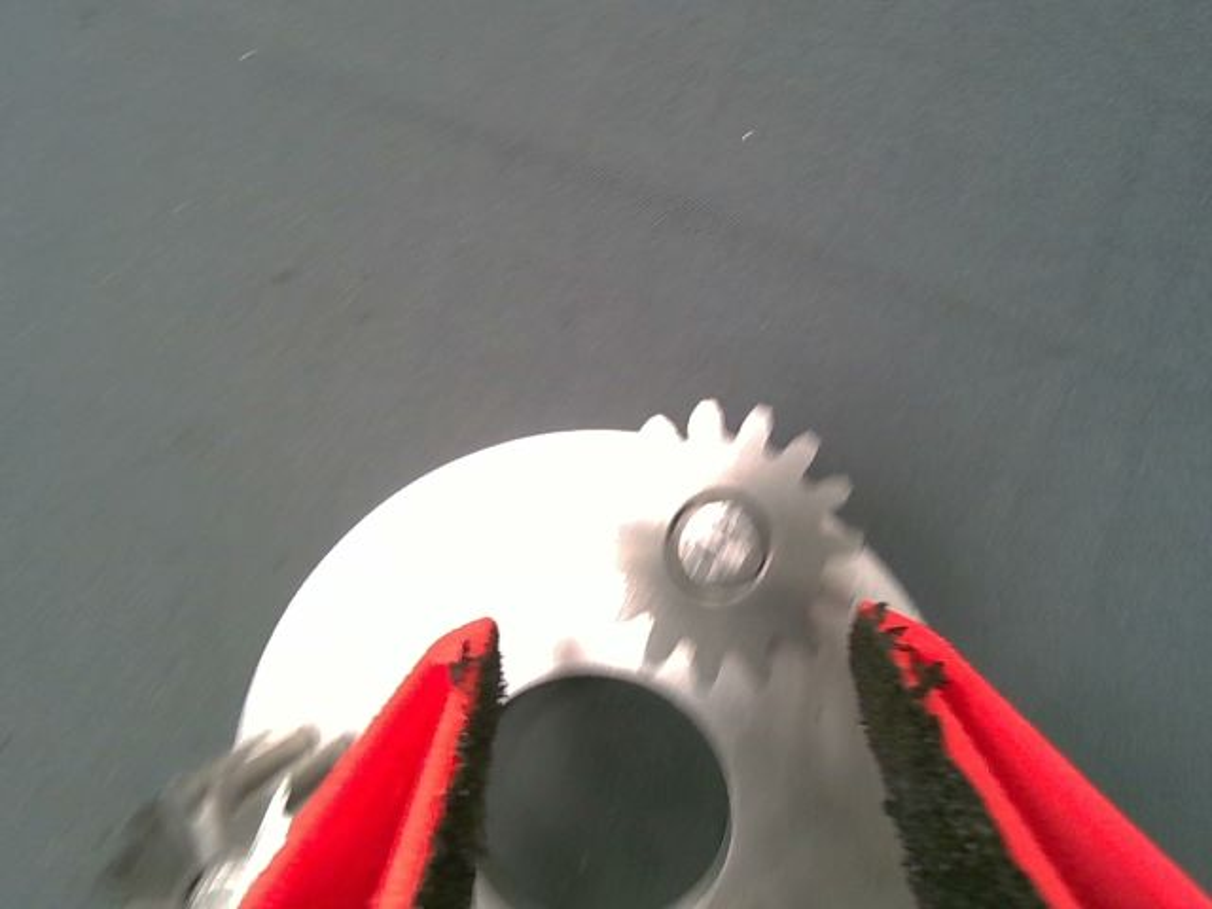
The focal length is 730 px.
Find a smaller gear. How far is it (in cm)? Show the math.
Location: (728, 552)
Endpoints: (630, 526), (827, 564)
Size in the image = √((827 − 630)² + (564 − 526)²) = 201 px
Physical size ≈ 3.5 cm
Distance from the camera = focal length × physical size ÷ size in the image = 730 × 3.5 ÷ 201 = 12.7 cm
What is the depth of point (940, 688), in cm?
7.5
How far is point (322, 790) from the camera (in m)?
0.063
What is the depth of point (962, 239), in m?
0.145
